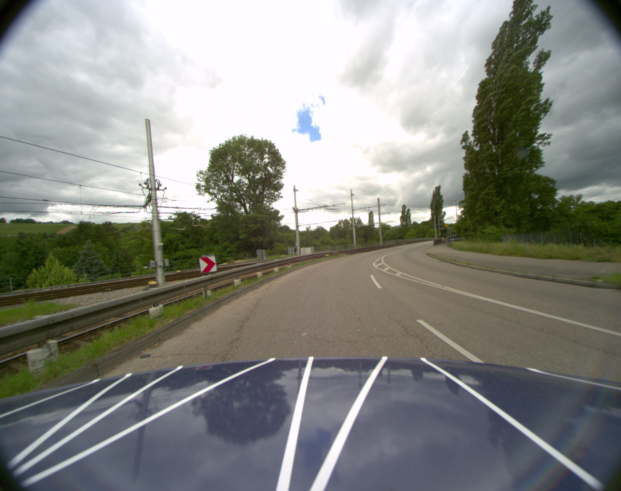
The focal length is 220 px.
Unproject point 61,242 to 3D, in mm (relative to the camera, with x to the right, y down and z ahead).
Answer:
(-84848, -2042, 74073)

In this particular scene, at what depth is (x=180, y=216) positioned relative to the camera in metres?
40.7

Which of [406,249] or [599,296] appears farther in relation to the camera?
[406,249]

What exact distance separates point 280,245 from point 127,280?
22.3 meters

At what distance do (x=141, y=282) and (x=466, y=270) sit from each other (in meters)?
24.2

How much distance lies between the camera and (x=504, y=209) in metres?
24.7

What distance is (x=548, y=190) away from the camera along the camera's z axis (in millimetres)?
25079

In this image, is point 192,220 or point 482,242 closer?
point 482,242

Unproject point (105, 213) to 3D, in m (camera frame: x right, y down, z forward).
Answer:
(-17.27, -2.84, 18.22)

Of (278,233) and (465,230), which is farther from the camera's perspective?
(278,233)

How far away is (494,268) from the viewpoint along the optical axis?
35.4ft

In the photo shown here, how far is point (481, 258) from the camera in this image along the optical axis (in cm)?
1486

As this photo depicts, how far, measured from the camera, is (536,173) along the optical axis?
1113 inches

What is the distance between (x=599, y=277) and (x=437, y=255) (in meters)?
12.2

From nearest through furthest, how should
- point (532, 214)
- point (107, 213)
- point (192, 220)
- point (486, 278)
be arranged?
point (486, 278) < point (107, 213) < point (532, 214) < point (192, 220)

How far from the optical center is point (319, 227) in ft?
194

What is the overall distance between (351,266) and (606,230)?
2432 centimetres

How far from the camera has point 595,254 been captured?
1061 centimetres

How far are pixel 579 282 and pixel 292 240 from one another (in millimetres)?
38275

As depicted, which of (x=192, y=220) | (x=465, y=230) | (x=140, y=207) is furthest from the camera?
(x=192, y=220)

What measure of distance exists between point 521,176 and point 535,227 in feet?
25.9

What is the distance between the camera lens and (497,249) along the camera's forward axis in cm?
1606

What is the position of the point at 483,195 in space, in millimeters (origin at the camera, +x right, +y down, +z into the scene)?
(19544, -5947, 24765)
